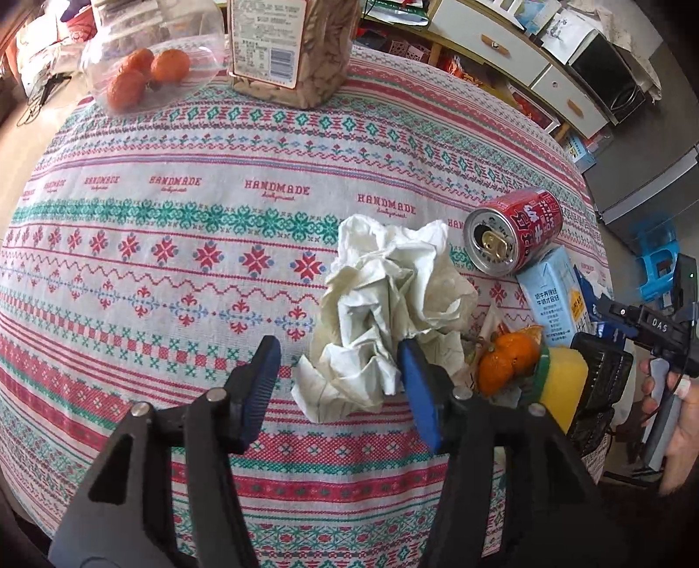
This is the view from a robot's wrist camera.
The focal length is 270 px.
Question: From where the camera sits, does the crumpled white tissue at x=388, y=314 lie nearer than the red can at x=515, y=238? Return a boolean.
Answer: True

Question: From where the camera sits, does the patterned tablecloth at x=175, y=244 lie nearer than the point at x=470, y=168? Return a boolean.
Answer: True

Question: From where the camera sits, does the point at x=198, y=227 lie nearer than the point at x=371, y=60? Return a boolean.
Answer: True

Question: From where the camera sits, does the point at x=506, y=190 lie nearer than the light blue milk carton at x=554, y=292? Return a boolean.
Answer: False

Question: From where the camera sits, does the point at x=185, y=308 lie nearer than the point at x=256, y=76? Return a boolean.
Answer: True

